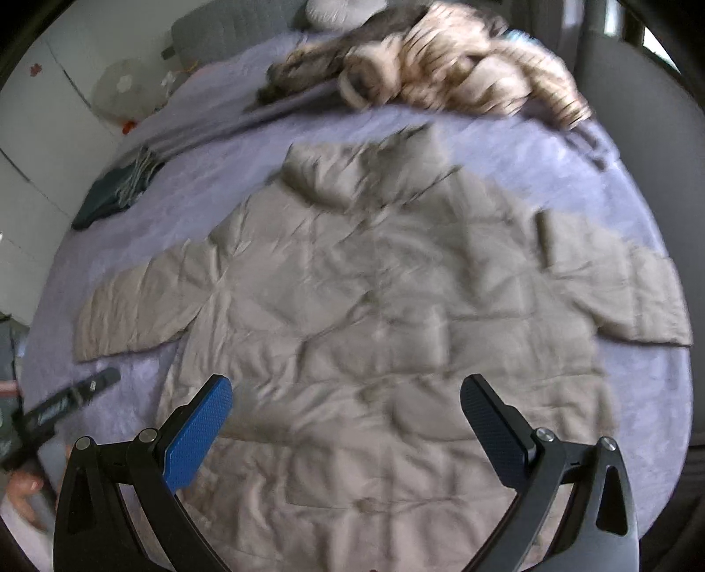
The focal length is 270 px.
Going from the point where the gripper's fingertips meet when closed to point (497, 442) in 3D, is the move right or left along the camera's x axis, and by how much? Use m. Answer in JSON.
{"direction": "right", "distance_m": 0.050}

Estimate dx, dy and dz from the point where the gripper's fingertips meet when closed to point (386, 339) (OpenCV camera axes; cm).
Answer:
(3.6, 0.2, 11.8)

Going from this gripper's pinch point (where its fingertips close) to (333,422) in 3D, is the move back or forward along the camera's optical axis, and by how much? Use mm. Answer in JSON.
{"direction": "forward", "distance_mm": 88}

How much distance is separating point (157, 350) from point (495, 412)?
417 millimetres

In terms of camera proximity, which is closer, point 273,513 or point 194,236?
point 273,513

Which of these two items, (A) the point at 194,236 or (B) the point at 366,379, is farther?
(A) the point at 194,236

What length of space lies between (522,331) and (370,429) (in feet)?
0.56

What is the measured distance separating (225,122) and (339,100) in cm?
29.4

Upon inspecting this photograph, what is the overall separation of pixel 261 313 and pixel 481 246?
0.26 m

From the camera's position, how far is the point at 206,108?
0.62 meters

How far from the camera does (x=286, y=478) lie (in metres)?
0.20

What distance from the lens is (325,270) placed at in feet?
1.00

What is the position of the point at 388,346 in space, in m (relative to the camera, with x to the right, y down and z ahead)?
(0.038, 0.045, 0.243)

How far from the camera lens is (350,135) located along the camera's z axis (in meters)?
0.43

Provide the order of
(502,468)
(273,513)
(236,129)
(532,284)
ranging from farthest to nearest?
(236,129), (532,284), (273,513), (502,468)

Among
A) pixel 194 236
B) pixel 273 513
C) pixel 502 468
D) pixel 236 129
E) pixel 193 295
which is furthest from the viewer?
pixel 236 129

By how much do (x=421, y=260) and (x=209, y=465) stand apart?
326 millimetres

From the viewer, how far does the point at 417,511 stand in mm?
169

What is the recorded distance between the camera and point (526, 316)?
22.2cm

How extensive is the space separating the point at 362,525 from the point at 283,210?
364mm

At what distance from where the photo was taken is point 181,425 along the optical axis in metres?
0.07

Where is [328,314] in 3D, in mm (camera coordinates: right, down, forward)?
(-20, 17, 279)

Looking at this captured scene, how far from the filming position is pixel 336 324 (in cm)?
27.2

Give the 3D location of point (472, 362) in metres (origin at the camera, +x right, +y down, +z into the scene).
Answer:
(0.113, 0.058, 0.220)

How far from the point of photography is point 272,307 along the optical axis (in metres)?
0.29

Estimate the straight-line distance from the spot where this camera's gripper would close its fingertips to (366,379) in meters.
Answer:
0.11

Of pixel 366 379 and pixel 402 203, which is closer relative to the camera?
pixel 366 379
